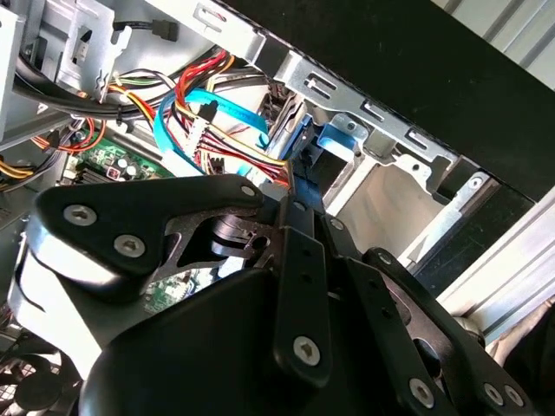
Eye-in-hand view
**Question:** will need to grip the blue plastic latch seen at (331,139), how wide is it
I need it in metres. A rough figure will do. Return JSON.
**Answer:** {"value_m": 0.01}

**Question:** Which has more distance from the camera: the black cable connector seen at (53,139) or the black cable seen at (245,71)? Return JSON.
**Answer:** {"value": "black cable connector"}

